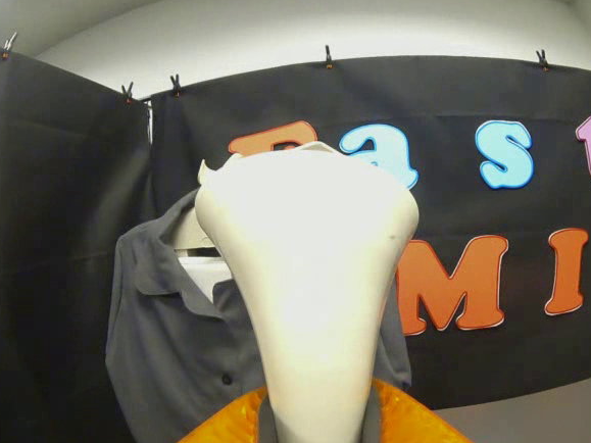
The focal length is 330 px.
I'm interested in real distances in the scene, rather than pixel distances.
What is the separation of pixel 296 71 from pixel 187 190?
23.42 inches

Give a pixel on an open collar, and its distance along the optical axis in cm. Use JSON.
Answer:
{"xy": [168, 267], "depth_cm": 43.3}

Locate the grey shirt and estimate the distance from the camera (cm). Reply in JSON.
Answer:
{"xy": [168, 344], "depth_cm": 42.7}

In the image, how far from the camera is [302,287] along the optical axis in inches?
4.72

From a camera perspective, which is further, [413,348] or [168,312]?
[413,348]

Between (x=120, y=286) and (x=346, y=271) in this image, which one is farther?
(x=120, y=286)

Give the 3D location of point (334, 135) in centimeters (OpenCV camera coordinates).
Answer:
(11.7, -31.0, 99.2)

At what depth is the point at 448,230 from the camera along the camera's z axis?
2.968 feet

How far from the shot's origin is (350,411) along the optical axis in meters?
0.102

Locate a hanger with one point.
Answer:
[191,234]

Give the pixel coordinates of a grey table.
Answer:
(577, 425)

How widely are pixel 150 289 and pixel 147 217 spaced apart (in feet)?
2.210

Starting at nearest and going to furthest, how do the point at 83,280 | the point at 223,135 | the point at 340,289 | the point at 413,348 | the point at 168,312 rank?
the point at 340,289, the point at 168,312, the point at 83,280, the point at 413,348, the point at 223,135

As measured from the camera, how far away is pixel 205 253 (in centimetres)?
47.5

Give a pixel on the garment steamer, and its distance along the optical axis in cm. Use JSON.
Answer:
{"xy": [311, 274], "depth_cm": 12.1}

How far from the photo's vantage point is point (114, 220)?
0.903m

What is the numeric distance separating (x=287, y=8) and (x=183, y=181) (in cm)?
91.7

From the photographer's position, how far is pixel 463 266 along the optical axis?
2.918ft

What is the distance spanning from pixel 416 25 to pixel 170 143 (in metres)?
1.062

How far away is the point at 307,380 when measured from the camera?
4.21 inches

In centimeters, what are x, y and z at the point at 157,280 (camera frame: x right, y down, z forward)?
(-20.1, 9.4, 44.0)

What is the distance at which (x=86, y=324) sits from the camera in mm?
720
